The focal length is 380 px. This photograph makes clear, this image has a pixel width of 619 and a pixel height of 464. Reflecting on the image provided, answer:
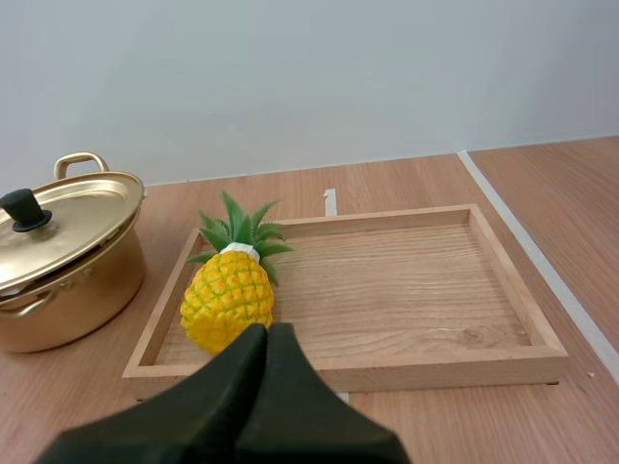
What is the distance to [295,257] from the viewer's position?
0.327 meters

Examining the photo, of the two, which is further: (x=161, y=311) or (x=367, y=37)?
(x=367, y=37)

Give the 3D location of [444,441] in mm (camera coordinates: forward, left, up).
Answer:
(196, -71, -111)

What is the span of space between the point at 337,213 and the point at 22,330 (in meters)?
0.278

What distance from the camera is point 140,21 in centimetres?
38.9

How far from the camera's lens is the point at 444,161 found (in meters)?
0.450

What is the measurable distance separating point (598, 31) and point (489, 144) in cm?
14.4

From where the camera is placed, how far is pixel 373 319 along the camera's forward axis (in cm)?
26.0

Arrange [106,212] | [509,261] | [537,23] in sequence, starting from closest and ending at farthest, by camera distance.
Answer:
[509,261]
[106,212]
[537,23]

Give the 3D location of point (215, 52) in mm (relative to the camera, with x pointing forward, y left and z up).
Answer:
(405, 100, 192)

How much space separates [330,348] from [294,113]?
0.291 metres

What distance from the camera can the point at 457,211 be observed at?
32.6 cm

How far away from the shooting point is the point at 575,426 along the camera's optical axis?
193 millimetres

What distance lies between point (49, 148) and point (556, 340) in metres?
0.564

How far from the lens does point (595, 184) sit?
37.0 centimetres

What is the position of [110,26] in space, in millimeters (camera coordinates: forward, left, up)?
(392, 205, 213)

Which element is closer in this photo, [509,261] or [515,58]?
[509,261]

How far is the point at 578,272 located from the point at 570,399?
114 millimetres

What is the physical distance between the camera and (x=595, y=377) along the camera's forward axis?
0.698ft

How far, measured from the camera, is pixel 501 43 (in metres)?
0.393

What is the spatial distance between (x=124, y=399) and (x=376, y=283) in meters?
0.192

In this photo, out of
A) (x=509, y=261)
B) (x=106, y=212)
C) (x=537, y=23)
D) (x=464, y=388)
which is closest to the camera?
(x=464, y=388)

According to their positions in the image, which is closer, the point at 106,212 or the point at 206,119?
the point at 106,212
